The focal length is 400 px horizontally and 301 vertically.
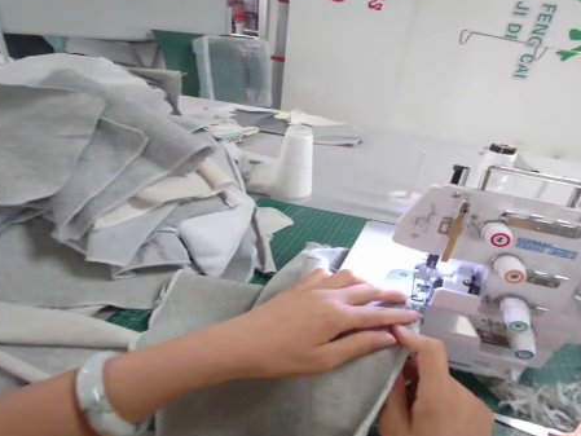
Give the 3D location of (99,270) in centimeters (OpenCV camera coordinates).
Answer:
(-21.3, 7.8, 52.6)

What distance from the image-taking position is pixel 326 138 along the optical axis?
1108 mm

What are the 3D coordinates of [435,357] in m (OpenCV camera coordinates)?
(0.101, 0.128, 0.274)

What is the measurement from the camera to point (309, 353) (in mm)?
281

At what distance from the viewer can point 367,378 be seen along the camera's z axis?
0.987ft

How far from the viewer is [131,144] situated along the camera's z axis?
52.7cm

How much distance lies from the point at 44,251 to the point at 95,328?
0.160 meters

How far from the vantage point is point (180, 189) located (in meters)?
0.562

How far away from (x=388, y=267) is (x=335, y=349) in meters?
0.147

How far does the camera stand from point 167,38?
2.778 meters

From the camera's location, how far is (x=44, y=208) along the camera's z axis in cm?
52.0

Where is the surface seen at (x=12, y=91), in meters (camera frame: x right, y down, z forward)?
(-0.307, -0.191, 0.511)

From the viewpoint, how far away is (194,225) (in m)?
0.552

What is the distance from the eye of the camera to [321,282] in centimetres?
33.0
